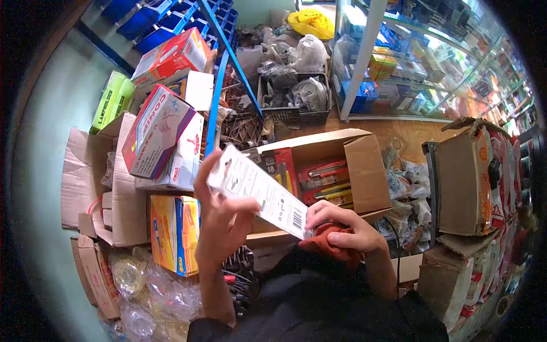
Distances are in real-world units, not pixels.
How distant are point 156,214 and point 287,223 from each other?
32.7cm

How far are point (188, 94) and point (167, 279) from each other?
48.1cm

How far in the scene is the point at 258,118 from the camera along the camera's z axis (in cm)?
100.0

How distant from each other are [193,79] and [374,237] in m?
0.565

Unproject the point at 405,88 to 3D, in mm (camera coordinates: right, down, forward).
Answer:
(772, -518, 745)

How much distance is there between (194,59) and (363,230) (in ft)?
1.986

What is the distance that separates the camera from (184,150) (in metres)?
0.336

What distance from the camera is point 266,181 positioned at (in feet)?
0.803

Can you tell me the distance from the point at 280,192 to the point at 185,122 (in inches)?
8.88

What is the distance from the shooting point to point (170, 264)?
0.310m

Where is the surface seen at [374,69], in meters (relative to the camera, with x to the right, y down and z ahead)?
(0.422, -0.450, 0.566)

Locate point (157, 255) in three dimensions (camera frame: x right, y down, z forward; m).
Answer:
(-0.296, 0.201, 0.324)

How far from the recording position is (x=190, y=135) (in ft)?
1.168

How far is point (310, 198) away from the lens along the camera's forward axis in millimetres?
474

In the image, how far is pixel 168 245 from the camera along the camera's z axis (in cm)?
32.1

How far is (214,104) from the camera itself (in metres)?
0.429

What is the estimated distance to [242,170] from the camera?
8.58 inches
